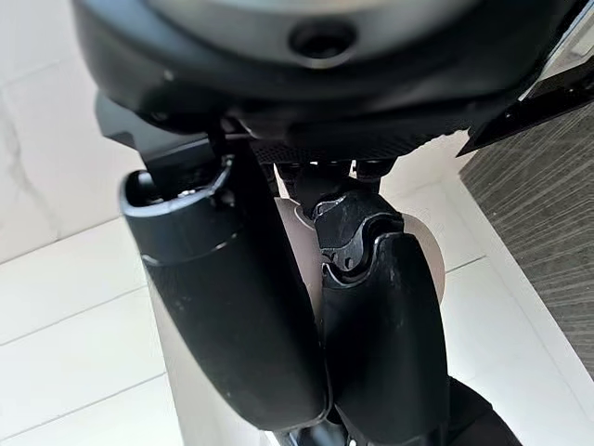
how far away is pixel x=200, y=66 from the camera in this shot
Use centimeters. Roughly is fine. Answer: approximately 4 cm
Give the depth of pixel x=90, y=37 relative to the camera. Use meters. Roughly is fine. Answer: approximately 0.05 m
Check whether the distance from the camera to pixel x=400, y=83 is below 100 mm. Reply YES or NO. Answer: YES
